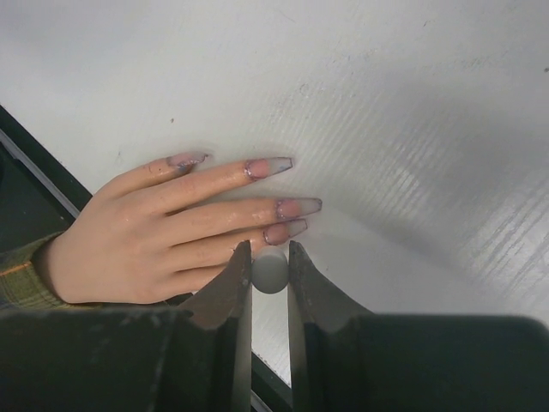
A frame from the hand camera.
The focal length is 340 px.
Which one's further back, the grey round brush cap near (270, 273) or the surface at (162, 276)?
Answer:
The surface at (162, 276).
camera to the surface at (237, 53) distance pls
Answer:
About 8 inches.
Which one is less deep in the scene, the surface at (449, 118) or the surface at (284, 280)?
Answer:
The surface at (284, 280).
Could you figure out which of the surface at (523, 198) and the surface at (197, 117) is farther away?
Answer:
The surface at (197, 117).
camera to the surface at (287, 360) distance pls
Answer:
About 8 inches.
